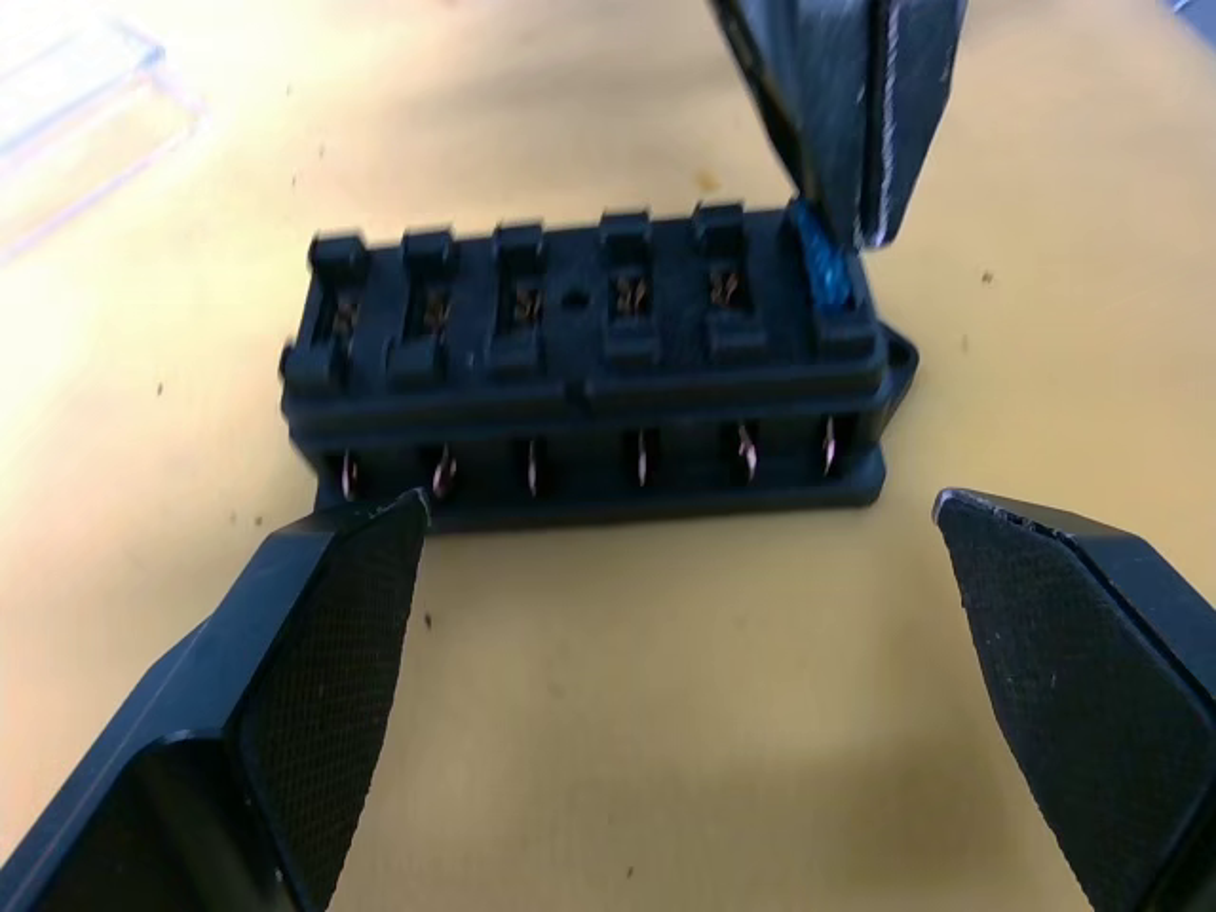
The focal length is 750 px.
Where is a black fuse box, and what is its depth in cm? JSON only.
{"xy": [622, 369], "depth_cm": 10.8}
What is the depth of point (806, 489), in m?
0.115
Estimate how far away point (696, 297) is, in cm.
11.5
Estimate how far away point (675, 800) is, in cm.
9.8
